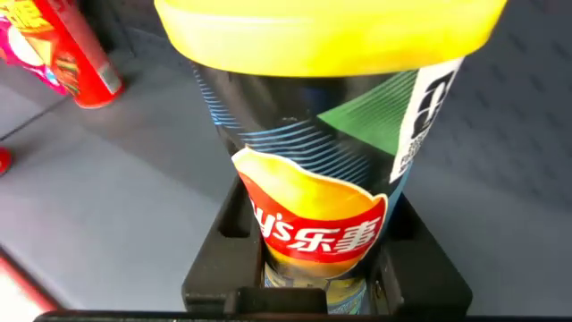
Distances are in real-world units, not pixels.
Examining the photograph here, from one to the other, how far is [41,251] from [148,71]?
0.931ft

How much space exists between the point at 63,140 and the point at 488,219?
1.542 ft

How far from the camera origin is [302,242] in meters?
0.073

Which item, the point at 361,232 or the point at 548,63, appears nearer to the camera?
the point at 361,232

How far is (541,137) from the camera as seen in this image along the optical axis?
0.250 m

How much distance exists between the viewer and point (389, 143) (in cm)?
5.5

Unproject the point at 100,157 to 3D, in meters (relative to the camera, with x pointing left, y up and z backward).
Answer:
(0.215, 0.005, -0.337)

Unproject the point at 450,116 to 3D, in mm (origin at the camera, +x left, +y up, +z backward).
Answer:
(-156, 43, -281)

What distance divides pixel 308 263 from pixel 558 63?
0.833 feet

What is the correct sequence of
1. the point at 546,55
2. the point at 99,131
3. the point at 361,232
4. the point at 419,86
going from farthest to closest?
the point at 99,131
the point at 546,55
the point at 361,232
the point at 419,86

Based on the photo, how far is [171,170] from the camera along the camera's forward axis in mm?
322

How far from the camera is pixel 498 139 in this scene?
0.270 metres

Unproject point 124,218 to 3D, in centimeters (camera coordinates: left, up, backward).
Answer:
(15.8, -5.5, -28.5)

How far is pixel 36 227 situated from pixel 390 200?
0.344m

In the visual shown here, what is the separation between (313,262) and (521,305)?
0.235 meters

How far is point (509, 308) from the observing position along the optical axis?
221 mm

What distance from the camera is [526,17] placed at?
0.208 metres

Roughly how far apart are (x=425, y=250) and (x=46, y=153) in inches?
16.37

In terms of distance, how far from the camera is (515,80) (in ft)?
0.771

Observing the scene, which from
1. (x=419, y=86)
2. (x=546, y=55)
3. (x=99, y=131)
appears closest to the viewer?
(x=419, y=86)

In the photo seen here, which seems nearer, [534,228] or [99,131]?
[534,228]

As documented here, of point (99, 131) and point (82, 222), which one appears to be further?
point (99, 131)

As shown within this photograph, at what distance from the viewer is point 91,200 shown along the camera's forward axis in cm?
29.9
